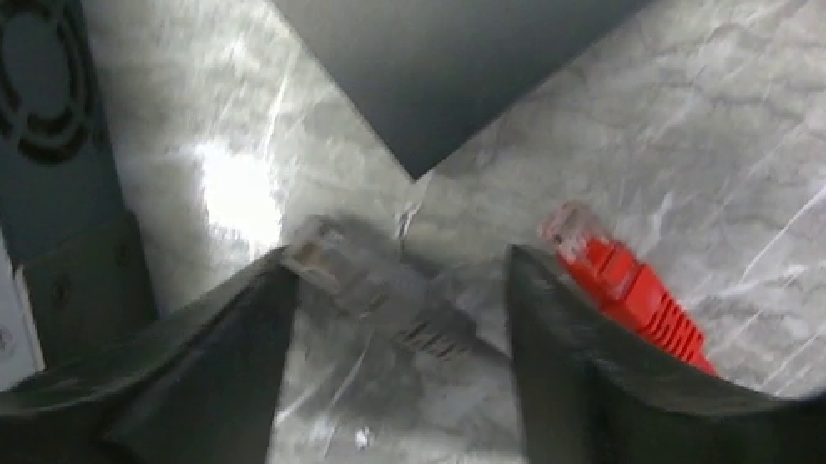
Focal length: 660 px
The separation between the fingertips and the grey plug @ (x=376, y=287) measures 1.4 cm.
